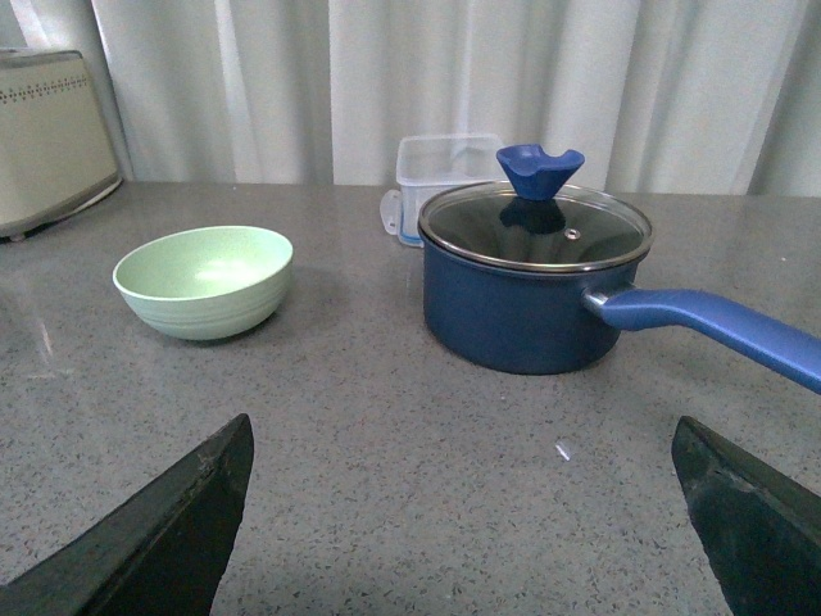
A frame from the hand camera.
Prompt: To hold on to the green bowl located at (207,282) with a single half-width crop, which side should I cut away, left or right?
Response: Right.

Prompt: Should someone push the blue handle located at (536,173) rightward, as the camera sees it, to bring it within the gripper's reach?
Response: No.

